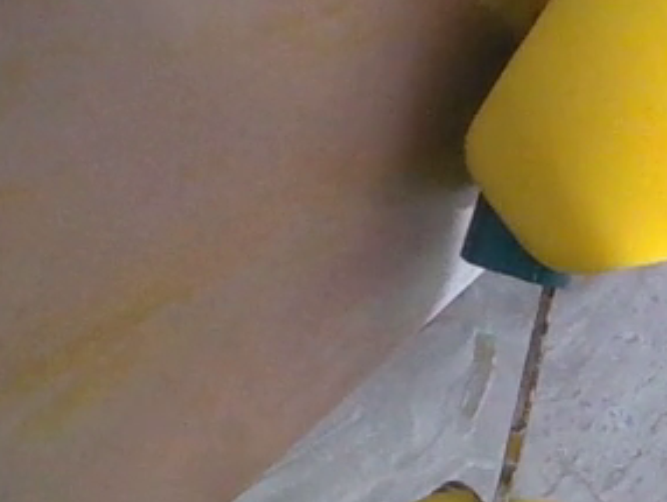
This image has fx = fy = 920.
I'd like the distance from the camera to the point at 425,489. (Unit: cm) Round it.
About 19 cm from the camera.
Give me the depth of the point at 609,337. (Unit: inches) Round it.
9 in or so.
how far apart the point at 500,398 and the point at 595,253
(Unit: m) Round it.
0.14 m
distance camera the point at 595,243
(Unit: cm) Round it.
The camera is 8 cm from the point at 595,243.
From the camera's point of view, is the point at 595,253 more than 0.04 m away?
yes
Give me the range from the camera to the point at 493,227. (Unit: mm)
Roughly 86 mm from the viewpoint.
